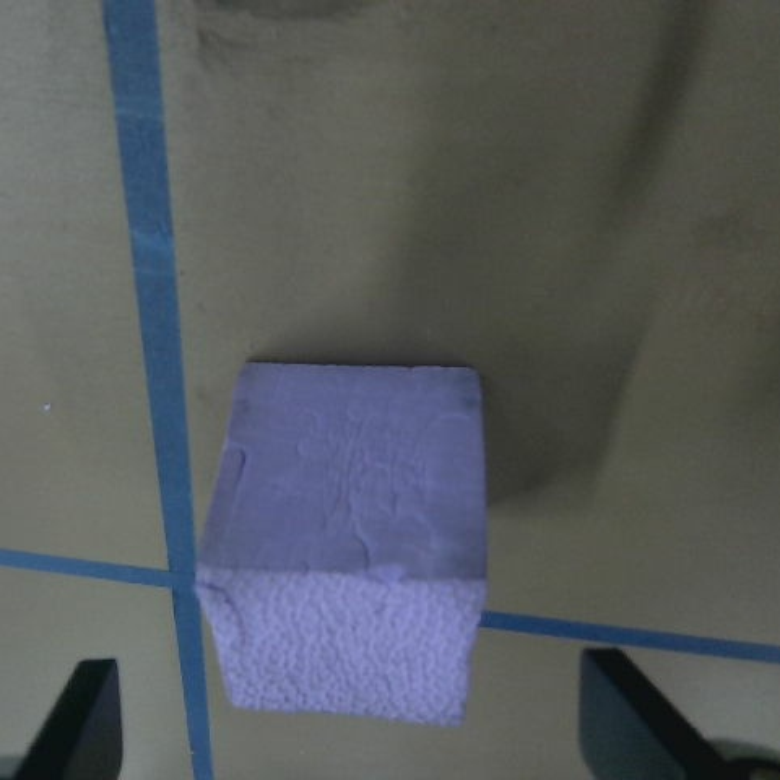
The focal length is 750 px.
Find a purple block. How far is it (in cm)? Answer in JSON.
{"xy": [343, 559], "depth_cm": 14.2}
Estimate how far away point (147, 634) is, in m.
0.288
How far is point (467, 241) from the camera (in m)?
0.160
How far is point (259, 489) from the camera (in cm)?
15.7
